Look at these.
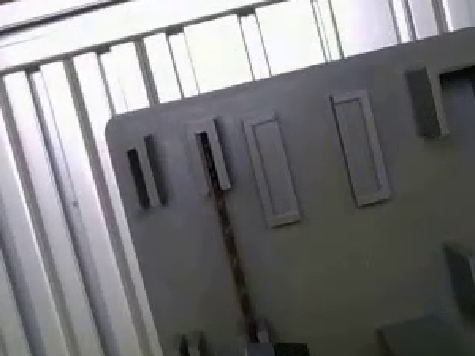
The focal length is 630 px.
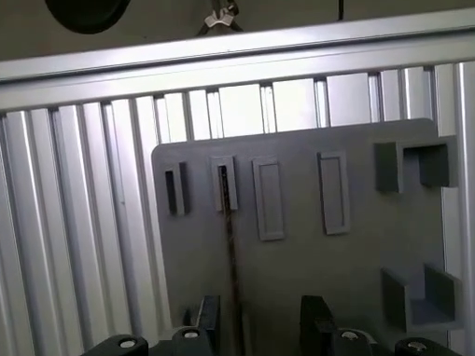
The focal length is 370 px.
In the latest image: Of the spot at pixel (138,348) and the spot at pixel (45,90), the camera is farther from the spot at pixel (45,90).
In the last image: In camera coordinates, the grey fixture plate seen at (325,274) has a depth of 269 millimetres.
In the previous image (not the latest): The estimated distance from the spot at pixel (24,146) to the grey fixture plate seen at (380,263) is 201 millimetres.
